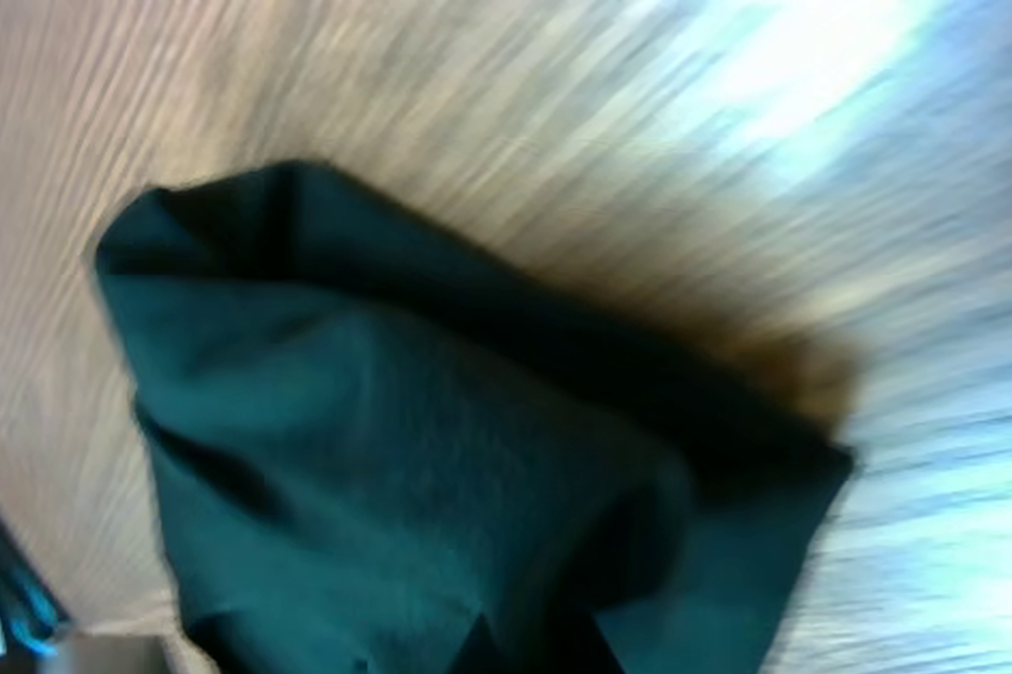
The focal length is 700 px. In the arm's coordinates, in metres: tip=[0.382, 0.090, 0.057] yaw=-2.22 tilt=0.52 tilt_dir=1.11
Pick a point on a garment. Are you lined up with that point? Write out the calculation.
Garment: pixel (389, 398)
Where the gripper would land: (678, 433)
Error right in the image ~ -0.051 m
Error up in the image ~ 0.005 m
Image right, in the arm's axes = (cos(yaw), sin(yaw)) = (cos(-2.22), sin(-2.22)) = (-0.605, -0.797)
Image up, in the arm's axes = (-sin(yaw), cos(yaw)) = (0.797, -0.605)
Move = error right * image right + error up * image up = -0.051 * (-0.605, -0.797) + 0.005 * (0.797, -0.605) = (0.035, 0.038) m
Target = tip + move = (0.382, 0.090) + (0.035, 0.038) = (0.417, 0.128) m
Length of the move = sqrt(0.035**2 + 0.038**2) = 0.052 m
Lined up (within 0.02 m)? 0.052 >= 0.02, so no
